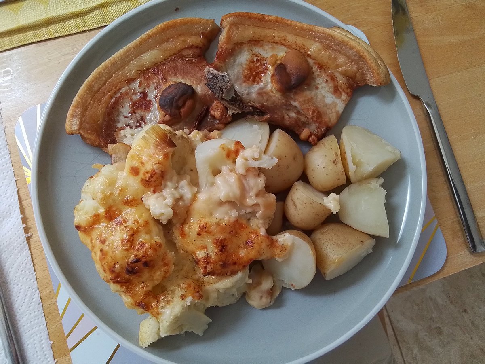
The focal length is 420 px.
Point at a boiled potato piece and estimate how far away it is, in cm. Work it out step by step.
Pixel: (284, 162)
Edges: (281, 191), (283, 132)
Size in the image = sqrt((283 - 281)^2 + (191 - 132)^2) = 59 px
Physical size: about 4.1 cm
Depth = focal length * physical size / size in the image = 420 * 4.1 / 59 = 29.2 cm
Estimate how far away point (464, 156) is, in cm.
33.7
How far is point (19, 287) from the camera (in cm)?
34.0
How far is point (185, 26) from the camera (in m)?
0.30
